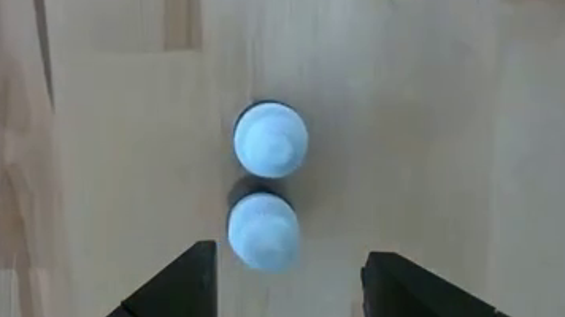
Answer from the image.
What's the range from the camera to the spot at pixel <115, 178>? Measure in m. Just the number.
0.151

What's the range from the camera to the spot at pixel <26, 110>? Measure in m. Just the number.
0.145

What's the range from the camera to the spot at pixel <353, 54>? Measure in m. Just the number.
0.153

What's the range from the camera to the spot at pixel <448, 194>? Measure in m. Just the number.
0.163

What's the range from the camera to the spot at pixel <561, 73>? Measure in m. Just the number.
0.161

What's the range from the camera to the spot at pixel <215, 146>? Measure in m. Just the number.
0.153

